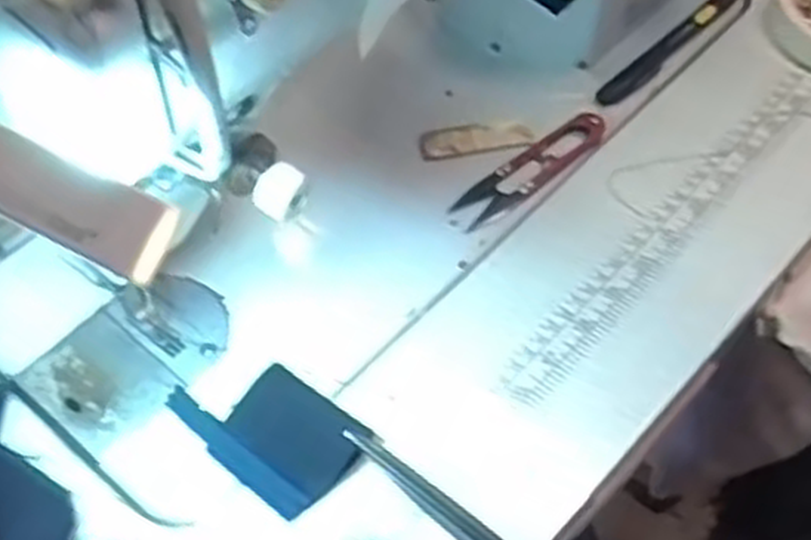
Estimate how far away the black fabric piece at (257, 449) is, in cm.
45.5
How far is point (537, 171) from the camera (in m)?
0.537
